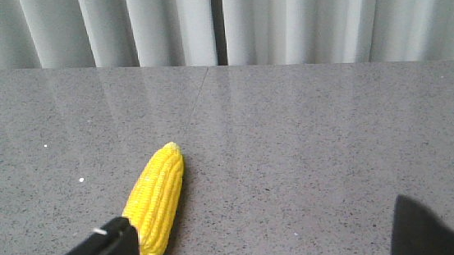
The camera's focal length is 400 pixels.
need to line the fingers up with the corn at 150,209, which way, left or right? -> left
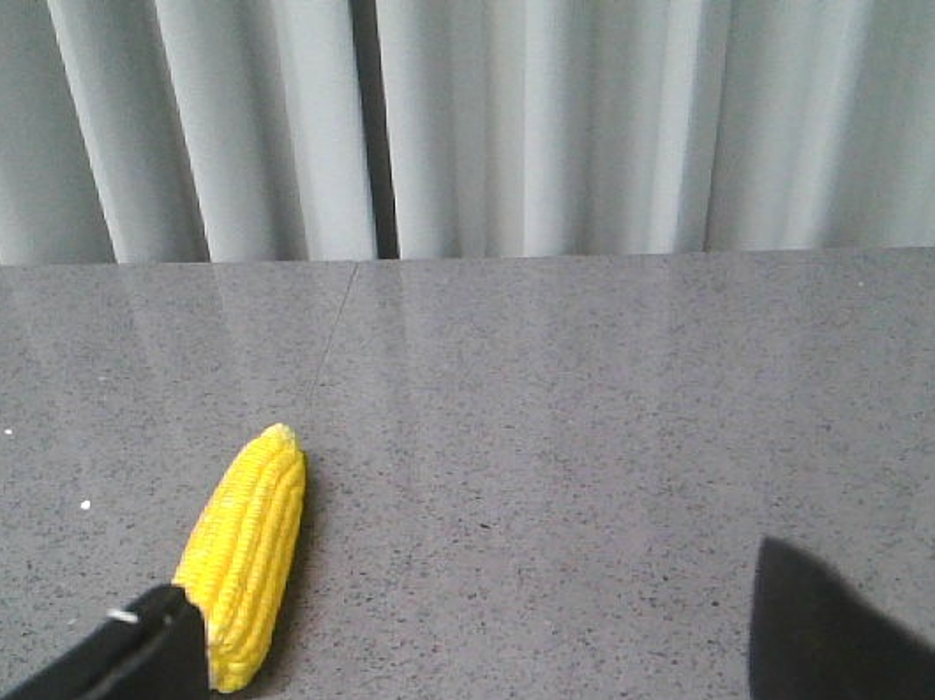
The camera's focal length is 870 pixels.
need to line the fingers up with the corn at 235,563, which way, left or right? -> left
